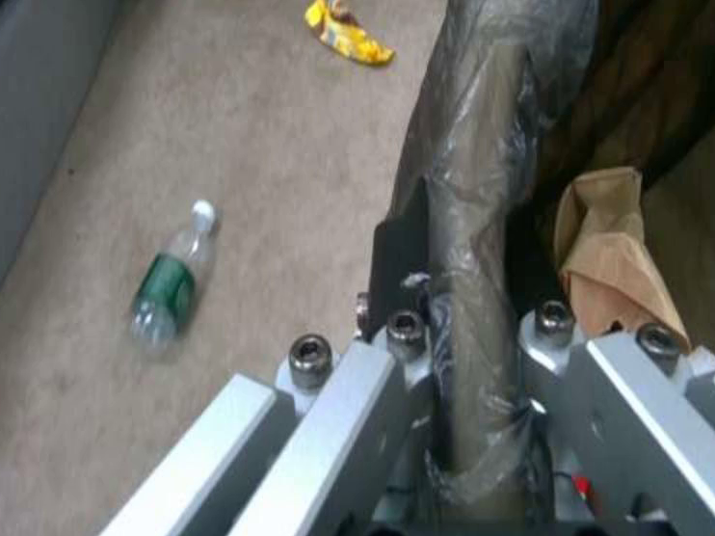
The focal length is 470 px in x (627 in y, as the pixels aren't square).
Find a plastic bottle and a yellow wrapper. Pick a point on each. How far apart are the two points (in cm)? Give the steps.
Plastic bottle: at (172, 281), depth ≈ 56.2 cm
Yellow wrapper: at (348, 34), depth ≈ 85.3 cm
Offset in the image plane ≈ 35.6 cm
Depth offset = 85.3 − 56.2 = 29.1 cm
Distance = √(offset in the image plane² + depth offset²) = √(35.6² + 29.1²) = 46.0 cm
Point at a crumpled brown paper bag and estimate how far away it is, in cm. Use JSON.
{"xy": [611, 251], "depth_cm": 22.5}
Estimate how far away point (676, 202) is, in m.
0.247
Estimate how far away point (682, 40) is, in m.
0.200
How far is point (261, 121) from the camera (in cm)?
78.8
